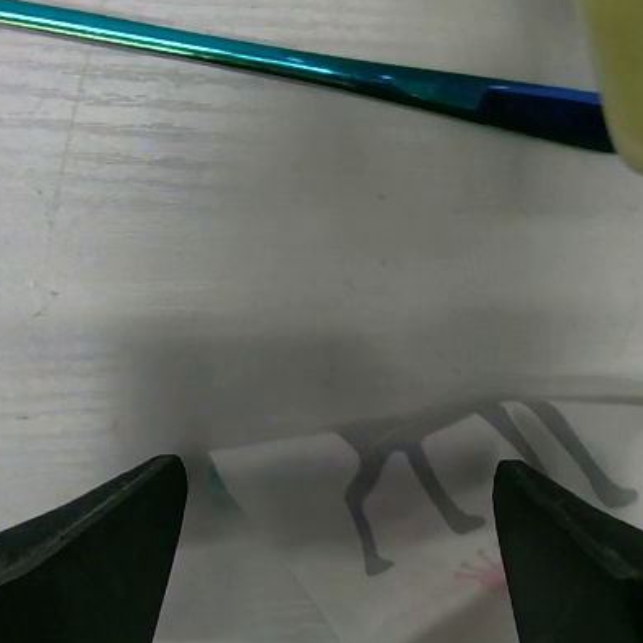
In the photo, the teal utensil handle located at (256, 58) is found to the left of the gripper.
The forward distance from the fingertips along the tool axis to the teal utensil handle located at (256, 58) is 0.05 meters.
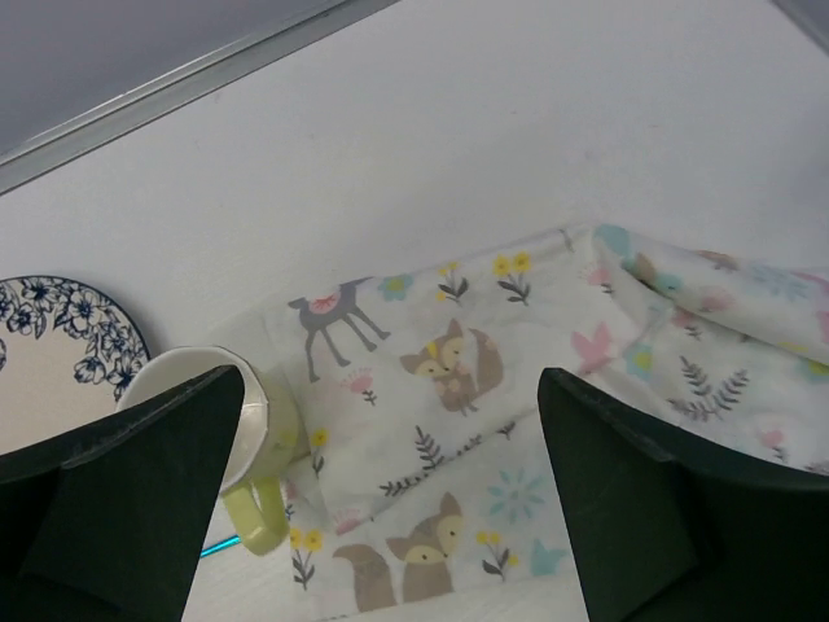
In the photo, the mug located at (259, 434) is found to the left of the gripper.
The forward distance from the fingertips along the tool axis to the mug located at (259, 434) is 0.04 meters.
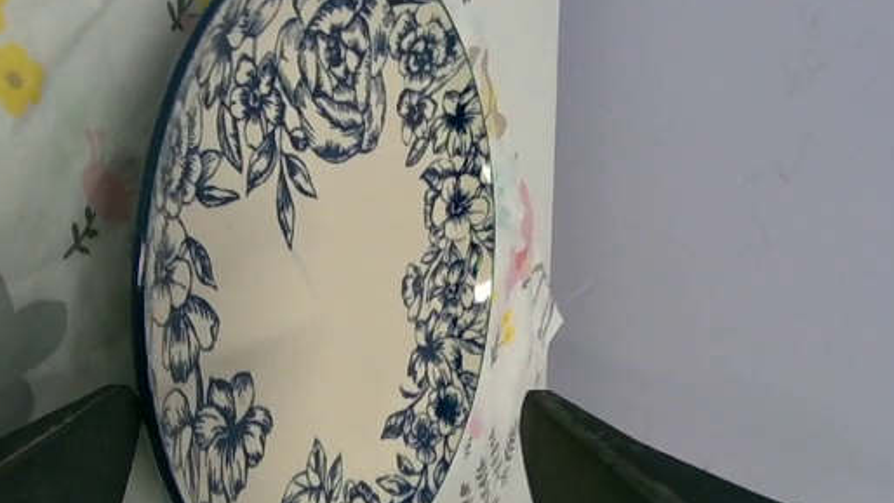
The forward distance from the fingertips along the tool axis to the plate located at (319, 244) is 0.08 meters.
